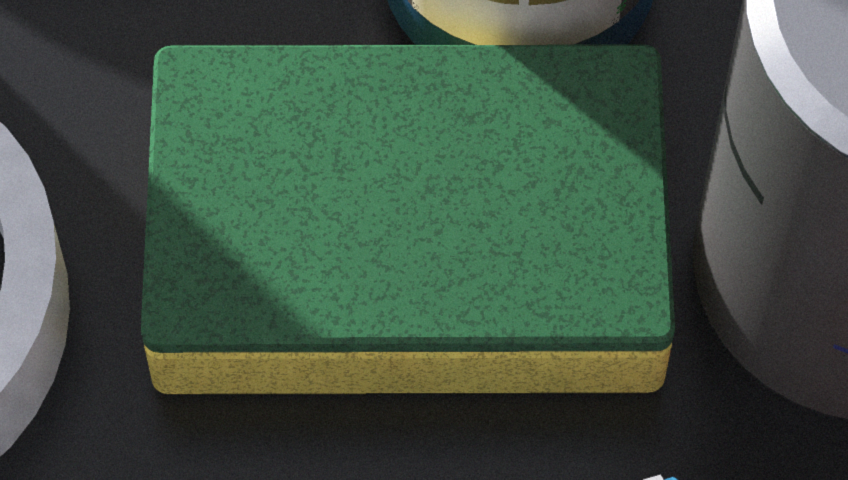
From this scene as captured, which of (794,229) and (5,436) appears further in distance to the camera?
(5,436)

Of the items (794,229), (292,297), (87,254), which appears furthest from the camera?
(87,254)

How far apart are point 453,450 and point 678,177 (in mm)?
81

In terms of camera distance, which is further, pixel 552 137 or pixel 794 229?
pixel 552 137

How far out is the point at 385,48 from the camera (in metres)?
0.552

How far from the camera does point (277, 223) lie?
0.533 metres

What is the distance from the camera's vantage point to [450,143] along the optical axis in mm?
542

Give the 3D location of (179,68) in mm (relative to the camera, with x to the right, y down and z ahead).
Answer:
(-51, -36, 550)

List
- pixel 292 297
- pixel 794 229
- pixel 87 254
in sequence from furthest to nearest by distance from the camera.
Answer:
pixel 87 254 > pixel 292 297 > pixel 794 229

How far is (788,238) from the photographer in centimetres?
48.8

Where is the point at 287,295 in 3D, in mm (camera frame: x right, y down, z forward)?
(-27, 11, 526)

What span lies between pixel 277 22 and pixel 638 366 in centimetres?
12.0

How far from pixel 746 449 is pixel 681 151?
0.071 meters

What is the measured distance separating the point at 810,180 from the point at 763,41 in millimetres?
27

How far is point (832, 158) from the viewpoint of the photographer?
0.455 m

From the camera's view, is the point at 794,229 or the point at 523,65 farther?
the point at 523,65

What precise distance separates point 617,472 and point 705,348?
0.112ft

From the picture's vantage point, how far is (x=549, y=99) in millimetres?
547

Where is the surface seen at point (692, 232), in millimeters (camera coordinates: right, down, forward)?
(58, -2, 563)

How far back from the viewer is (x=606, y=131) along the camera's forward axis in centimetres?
54.3

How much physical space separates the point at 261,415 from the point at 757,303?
0.106m

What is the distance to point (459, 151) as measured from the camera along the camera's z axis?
54.1cm

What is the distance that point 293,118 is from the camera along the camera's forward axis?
544 mm
